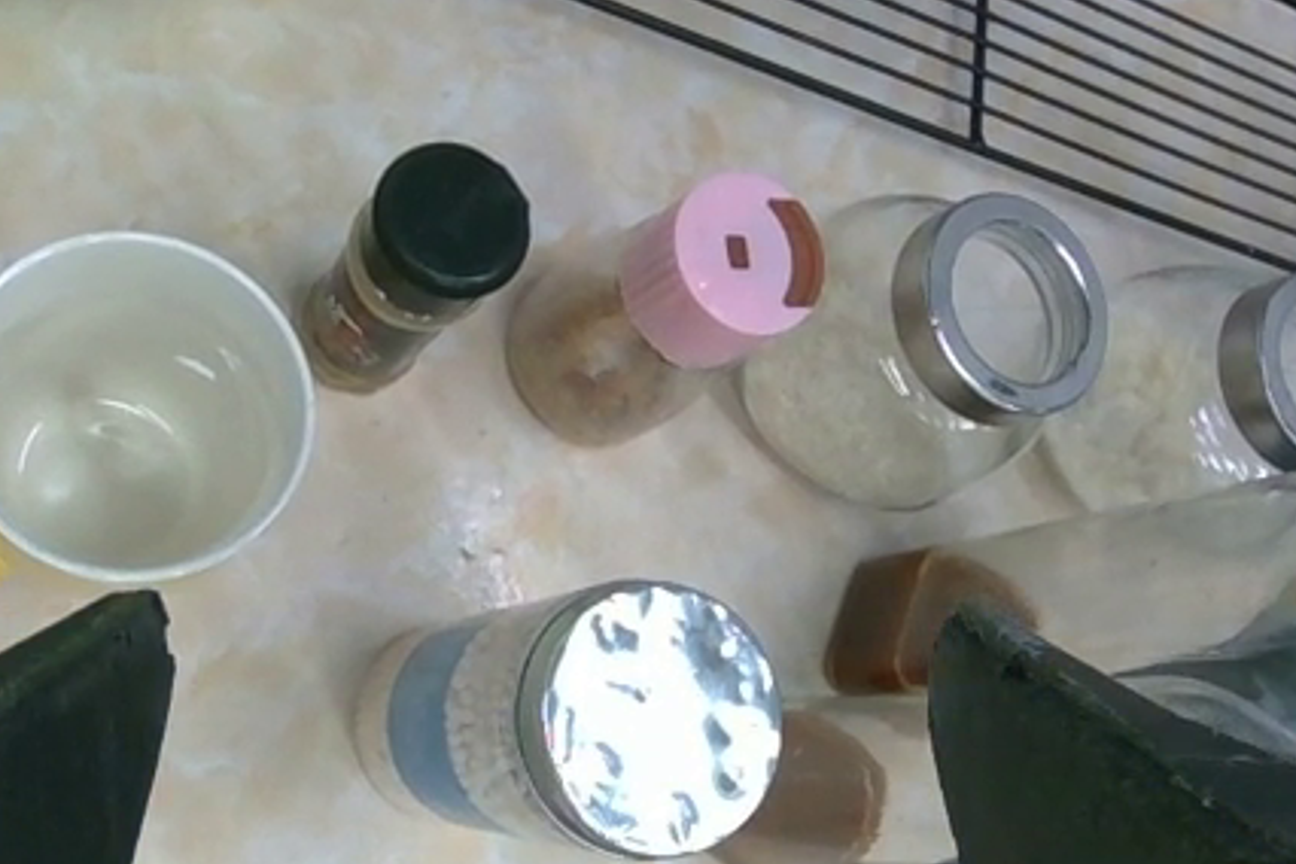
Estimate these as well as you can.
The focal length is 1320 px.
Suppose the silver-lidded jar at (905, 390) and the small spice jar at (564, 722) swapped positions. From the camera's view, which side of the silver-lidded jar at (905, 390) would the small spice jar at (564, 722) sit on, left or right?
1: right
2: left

1

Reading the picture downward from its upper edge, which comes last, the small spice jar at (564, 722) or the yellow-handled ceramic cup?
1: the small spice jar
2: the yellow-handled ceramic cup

1

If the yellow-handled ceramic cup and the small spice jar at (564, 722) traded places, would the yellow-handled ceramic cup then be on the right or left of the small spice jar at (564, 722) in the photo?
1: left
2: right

2

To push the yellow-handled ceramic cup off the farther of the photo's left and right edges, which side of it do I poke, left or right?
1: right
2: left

2

